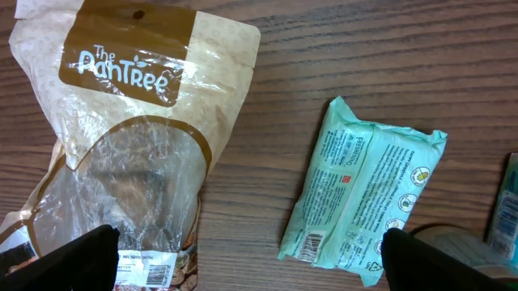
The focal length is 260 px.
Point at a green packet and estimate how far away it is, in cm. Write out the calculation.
Location: (375, 160)
Edge pixels: (306, 176), (410, 212)
Apparent size = sqrt((410 - 306)**2 + (212 - 176)**2) = 110 px
Real size ~ 7.2 cm
Distance = focal length * real size / apparent size = 260 * 7.2 / 110 = 17.0 cm
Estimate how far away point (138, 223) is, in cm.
17.7
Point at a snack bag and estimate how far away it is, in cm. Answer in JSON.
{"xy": [137, 67], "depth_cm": 16.0}
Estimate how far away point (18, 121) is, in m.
0.20
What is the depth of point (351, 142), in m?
0.17
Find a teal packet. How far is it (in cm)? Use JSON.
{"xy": [503, 239], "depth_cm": 18.6}
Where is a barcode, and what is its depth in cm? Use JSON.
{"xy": [308, 251], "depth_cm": 19.0}
